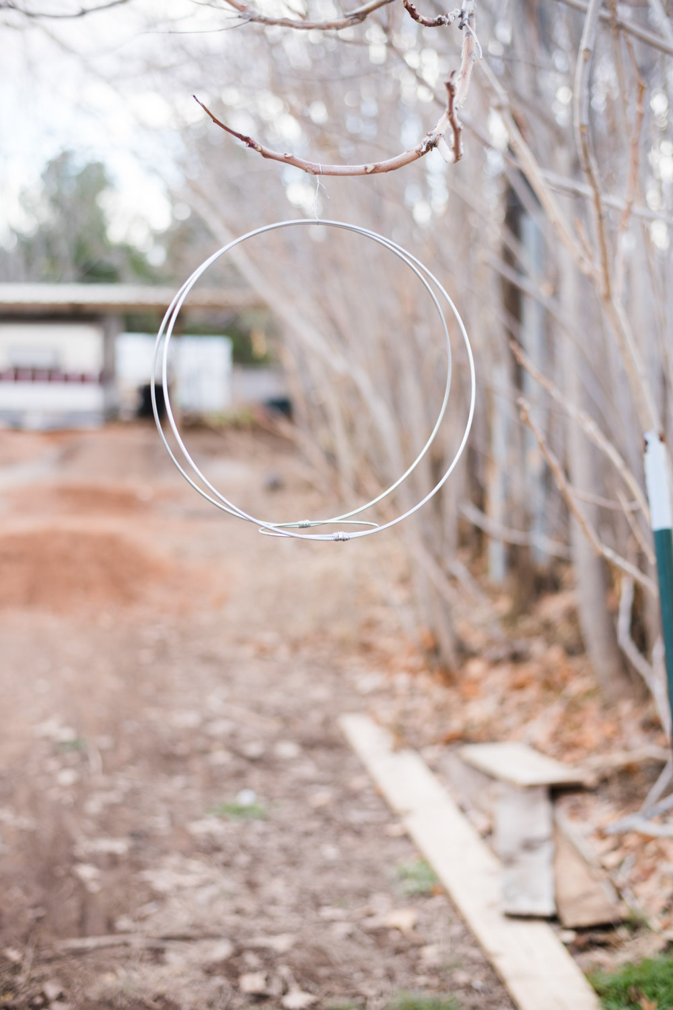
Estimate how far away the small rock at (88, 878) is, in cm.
318.4
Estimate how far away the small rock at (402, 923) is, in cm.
296.1
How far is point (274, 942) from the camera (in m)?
2.824
